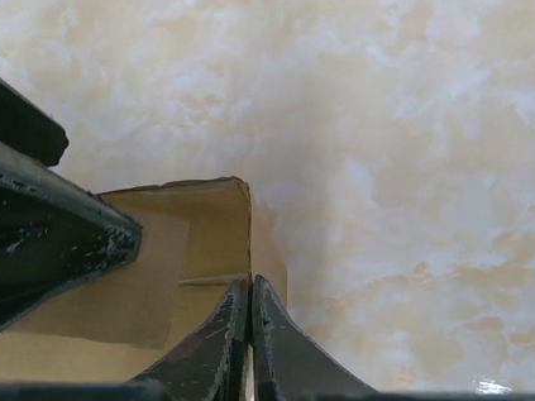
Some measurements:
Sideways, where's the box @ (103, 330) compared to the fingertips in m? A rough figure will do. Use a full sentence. The arm's lateral step to align the jaws with the box @ (103, 330) is 0.04 m to the left.
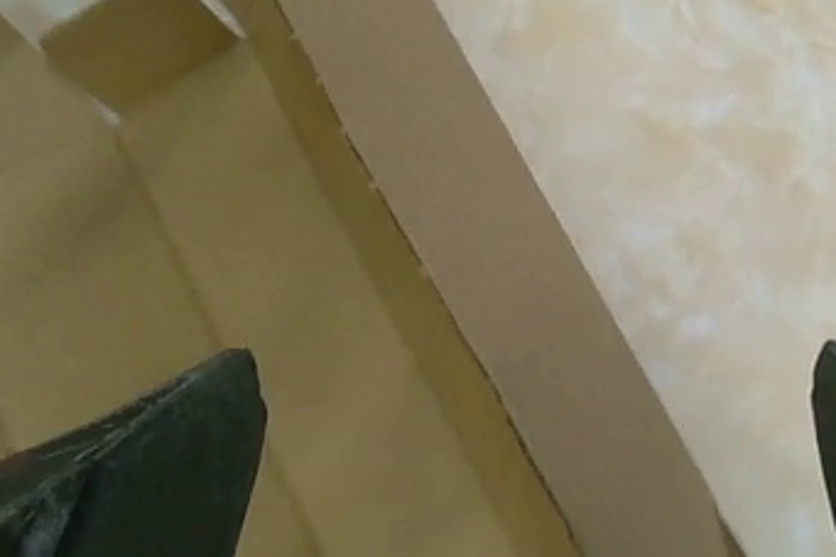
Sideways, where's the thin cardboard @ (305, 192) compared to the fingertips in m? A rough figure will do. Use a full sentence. The arm's lateral step to align the jaws with the thin cardboard @ (305, 192) is 0.08 m to the left.
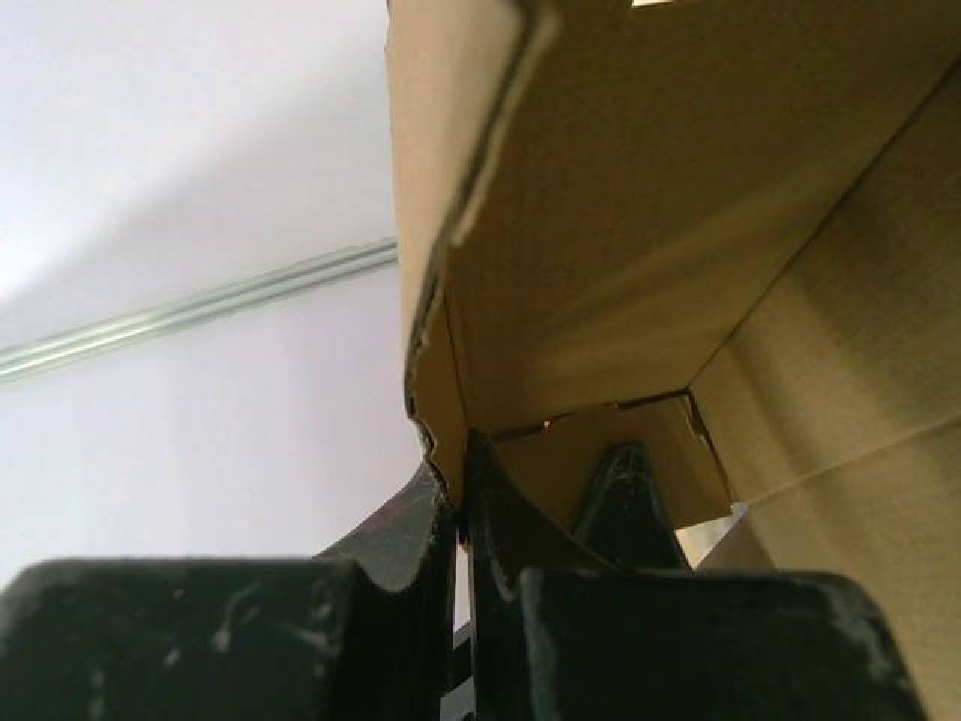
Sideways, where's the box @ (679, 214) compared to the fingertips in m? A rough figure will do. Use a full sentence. The arm's lateral step to align the jaws with the box @ (679, 214) is 0.04 m to the right.
